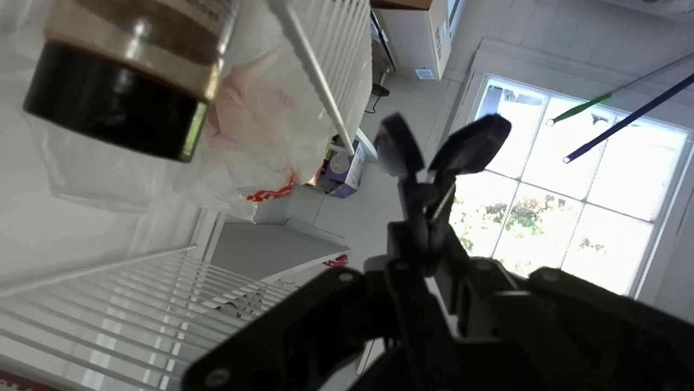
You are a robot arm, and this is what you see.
Input: Is it more than 20 centimetres from the camera to point 185,218?
[A] Yes
[B] No
Output: [A] Yes
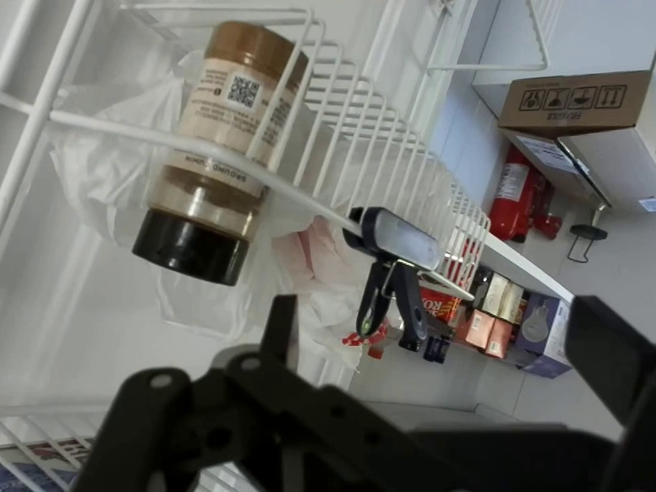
Input: Is it more than 31 centimetres from the camera to the plastic bag at 104,163?
[A] No
[B] Yes
Output: [A] No
